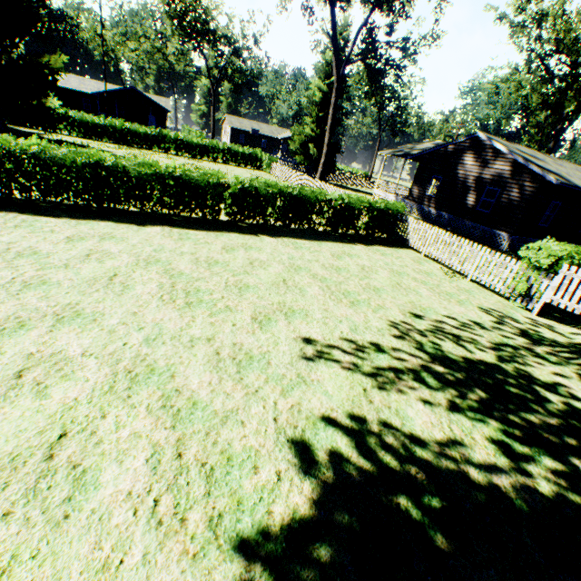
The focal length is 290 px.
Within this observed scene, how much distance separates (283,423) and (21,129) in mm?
34735

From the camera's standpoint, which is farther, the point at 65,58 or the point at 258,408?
the point at 65,58

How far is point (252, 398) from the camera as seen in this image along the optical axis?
4.11 meters

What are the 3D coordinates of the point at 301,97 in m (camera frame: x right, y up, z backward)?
(2.92, 49.68, -74.81)

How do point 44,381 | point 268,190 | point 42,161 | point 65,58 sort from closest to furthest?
point 44,381
point 42,161
point 268,190
point 65,58

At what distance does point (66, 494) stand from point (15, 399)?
1475 mm

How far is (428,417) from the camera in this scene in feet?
14.7

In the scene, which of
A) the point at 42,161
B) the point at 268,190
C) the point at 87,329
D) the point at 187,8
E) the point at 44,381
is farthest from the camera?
the point at 187,8

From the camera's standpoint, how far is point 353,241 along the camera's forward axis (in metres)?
13.3

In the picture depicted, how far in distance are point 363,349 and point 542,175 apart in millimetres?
18616

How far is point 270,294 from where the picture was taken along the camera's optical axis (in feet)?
23.1

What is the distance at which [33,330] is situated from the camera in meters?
4.42

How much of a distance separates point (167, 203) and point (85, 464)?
30.2 ft

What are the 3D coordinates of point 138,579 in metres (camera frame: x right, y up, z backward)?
(-1.20, -2.28, -2.29)

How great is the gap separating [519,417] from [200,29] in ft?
176

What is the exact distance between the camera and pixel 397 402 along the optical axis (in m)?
4.62

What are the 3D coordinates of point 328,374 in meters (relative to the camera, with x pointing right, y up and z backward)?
(0.63, -1.41, -4.89)

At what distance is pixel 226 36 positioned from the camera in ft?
134

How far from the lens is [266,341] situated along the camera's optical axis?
535 centimetres

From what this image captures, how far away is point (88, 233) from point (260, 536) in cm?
851

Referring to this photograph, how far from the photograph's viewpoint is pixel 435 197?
23.9 m

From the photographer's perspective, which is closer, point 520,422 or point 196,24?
point 520,422
